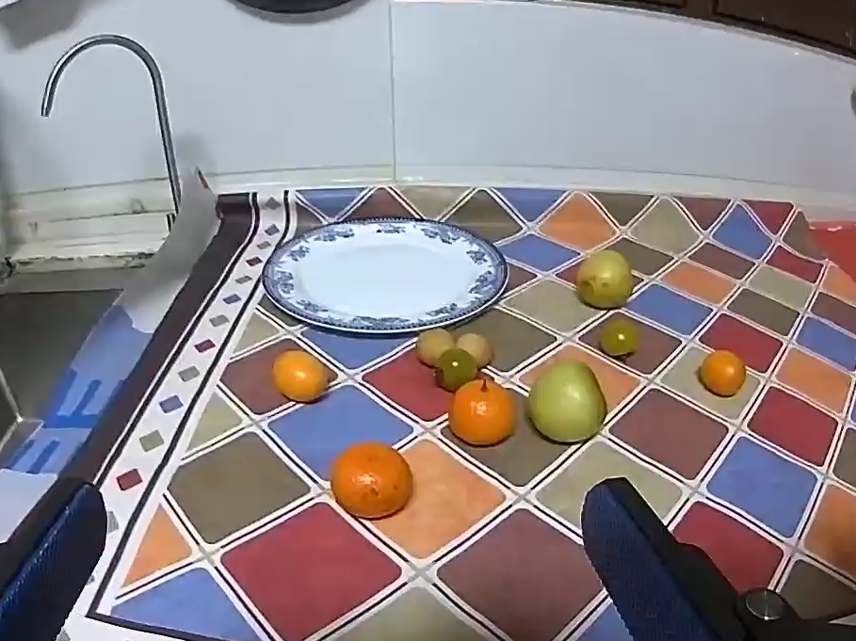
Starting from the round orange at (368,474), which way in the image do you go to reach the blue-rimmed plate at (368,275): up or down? Up
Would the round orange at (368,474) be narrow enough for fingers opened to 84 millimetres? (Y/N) Y
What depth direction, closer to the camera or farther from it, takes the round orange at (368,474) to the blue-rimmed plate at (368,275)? Farther
